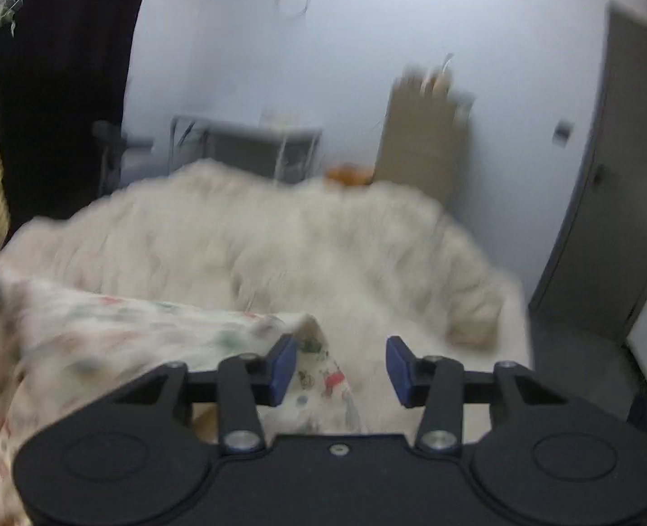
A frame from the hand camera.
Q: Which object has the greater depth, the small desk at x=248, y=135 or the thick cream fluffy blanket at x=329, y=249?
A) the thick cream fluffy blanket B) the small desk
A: B
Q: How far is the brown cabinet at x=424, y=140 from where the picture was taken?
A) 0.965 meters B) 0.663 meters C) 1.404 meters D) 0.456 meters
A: C
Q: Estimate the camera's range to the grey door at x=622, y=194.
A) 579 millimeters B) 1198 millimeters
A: B
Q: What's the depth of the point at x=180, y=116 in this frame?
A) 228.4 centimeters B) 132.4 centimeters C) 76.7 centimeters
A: A
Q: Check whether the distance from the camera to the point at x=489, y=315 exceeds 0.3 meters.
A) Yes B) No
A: A
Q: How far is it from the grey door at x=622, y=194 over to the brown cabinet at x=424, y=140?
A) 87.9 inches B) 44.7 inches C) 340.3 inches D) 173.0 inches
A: B
